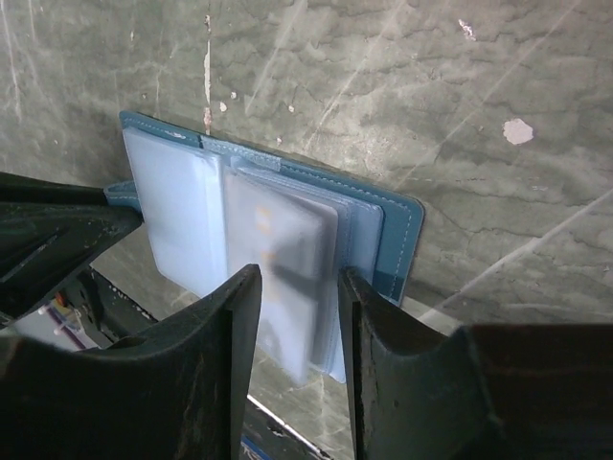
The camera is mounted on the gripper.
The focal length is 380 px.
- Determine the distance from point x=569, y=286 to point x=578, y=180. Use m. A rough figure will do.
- About 0.03 m, straight-line.
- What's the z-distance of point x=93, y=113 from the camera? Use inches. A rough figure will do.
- It's 9 in away.
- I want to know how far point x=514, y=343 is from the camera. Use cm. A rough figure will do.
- Estimated at 3 cm.
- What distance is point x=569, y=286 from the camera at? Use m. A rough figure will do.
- Close to 0.11 m.
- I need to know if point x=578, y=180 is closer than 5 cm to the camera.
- Nope.
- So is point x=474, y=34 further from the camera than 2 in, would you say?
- Yep.
